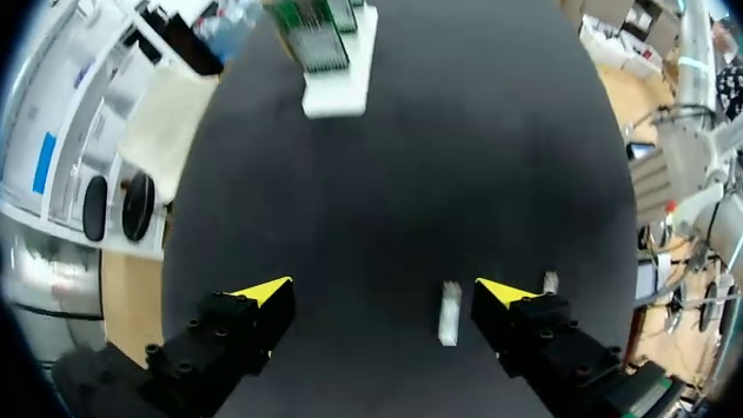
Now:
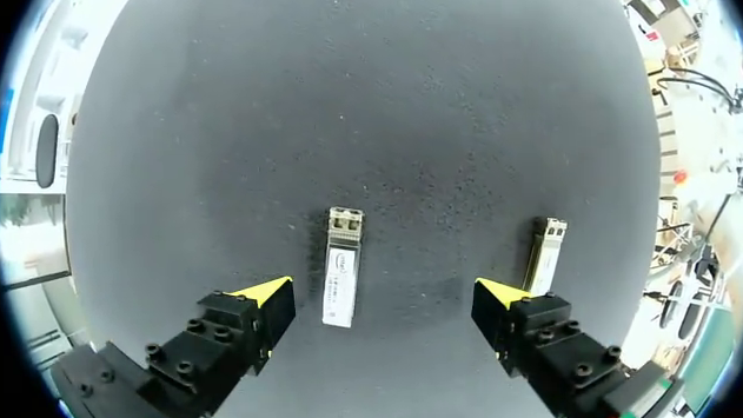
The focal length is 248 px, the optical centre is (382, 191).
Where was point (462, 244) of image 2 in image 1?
hidden
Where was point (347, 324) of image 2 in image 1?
[455, 343]
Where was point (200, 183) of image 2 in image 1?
[363, 282]
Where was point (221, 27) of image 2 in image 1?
[351, 179]
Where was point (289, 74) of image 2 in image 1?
[413, 221]
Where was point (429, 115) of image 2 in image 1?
[486, 239]
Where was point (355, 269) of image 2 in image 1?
[459, 315]
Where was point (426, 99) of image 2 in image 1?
[484, 231]
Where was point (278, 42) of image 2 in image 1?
[401, 199]
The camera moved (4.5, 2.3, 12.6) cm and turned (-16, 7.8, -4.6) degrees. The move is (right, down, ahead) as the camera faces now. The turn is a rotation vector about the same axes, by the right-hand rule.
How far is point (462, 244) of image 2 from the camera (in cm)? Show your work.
Match in image 1: hidden, so can't triangulate
Depth ≈ 10.7 cm
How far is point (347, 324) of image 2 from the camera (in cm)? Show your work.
Match in image 1: (455, 343)
Lens distortion: too large to triangulate
Depth ≈ 10.3 cm
